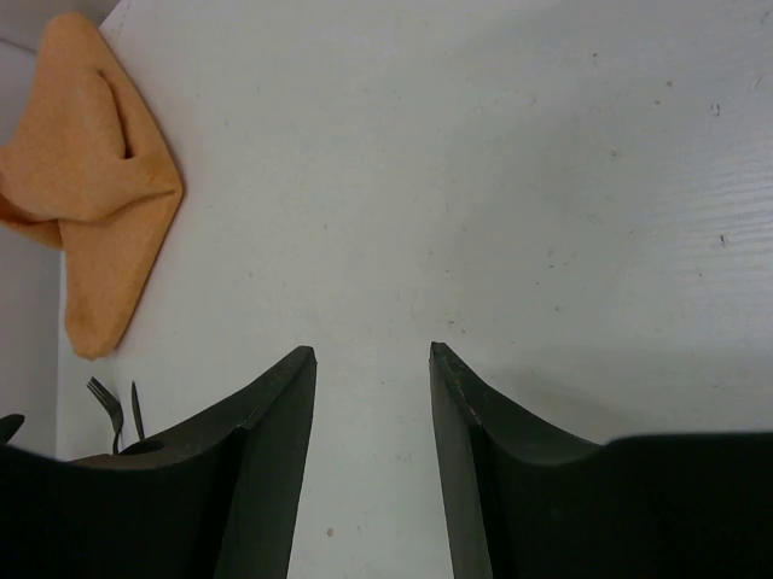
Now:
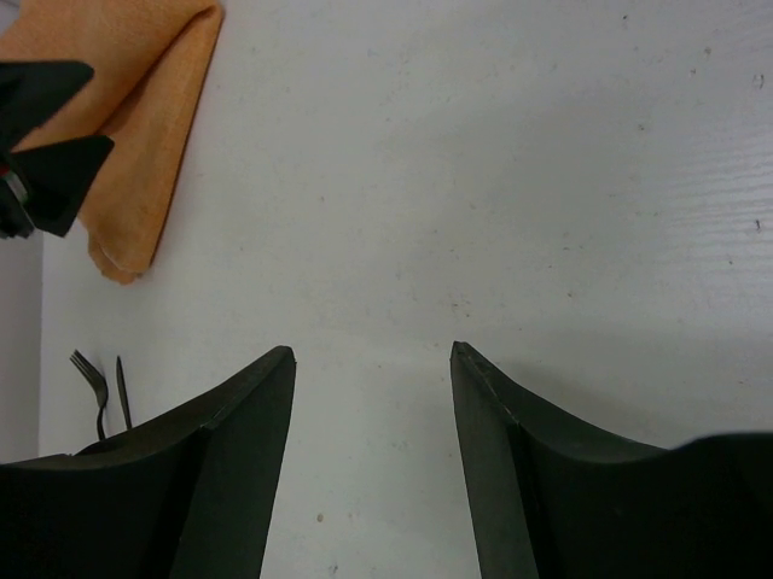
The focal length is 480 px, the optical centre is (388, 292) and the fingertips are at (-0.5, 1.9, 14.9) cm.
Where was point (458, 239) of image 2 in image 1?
[452, 260]
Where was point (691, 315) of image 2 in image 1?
[667, 325]
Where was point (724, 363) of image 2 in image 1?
[699, 368]
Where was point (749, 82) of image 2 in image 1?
[707, 111]
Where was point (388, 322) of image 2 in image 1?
[389, 340]
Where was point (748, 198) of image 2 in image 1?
[712, 215]
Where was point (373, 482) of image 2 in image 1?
[380, 495]
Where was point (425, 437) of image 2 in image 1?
[427, 449]
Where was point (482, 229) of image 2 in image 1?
[474, 250]
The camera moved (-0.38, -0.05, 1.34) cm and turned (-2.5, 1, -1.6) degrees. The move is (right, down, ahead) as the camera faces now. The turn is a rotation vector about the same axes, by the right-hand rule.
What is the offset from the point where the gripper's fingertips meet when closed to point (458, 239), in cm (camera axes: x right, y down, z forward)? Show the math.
Same point in image 1: (452, 260)
Lens distortion: small
With the camera's turn undone = (452, 260) rotated by (2.5, -1, 1.6) degrees = (445, 241)
Disparity in x = 445 - 458 = -13 px
Pixels from centre = 445 - 388 = 57 px
Depth = (focal length · move right - pixels from centre · move ahead) / disparity = (480 · (-0.38) - 57 · 1.34) / (-13) = (-182.4 - 76.38) / (-13) = -258.78 / (-13) = 19.9 cm
Right of the camera = (x - centre x) · depth / focal length = (458 - 388) · 19.9 / 480 = 2.9 cm
Down from the camera = (y - centre y) · depth / focal length = (239 - 292) · 19.9 / 480 = -2.2 cm
Offset = (right, down, depth) - fingertips = (2.9, -2.2, 19.9) - (-0.5, 1.9, 14.9) = (3.4, -4.1, 5.0) cm
Would closing now pinch that exact spot? no
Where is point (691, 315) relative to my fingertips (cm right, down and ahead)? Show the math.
Same point in image 1: (667, 325)
Lens distortion: small
With the camera's turn undone = (667, 325) rotated by (2.5, -1, 1.6) degrees = (655, 311)
Disparity in x = 655 - 691 = -36 px
Pixels from centre = 655 - 388 = 267 px
Depth = (focal length · move right - pixels from centre · move ahead) / disparity = (480 · (-0.38) - 267 · 1.34) / (-36) = (-182.4 - 357.78) / (-36) = -540.18 / (-36) = 15.0 cm
Right of the camera = (x - centre x) · depth / focal length = (691 - 388) · 15.0 / 480 = 9.5 cm
Down from the camera = (y - centre y) · depth / focal length = (315 - 292) · 15.0 / 480 = 0.7 cm
Offset = (right, down, depth) - fingertips = (9.5, 0.7, 15.0) - (-0.5, 1.9, 14.9) = (10.0, -1.2, 0.1) cm
Would closing now pinch that exact spot? no
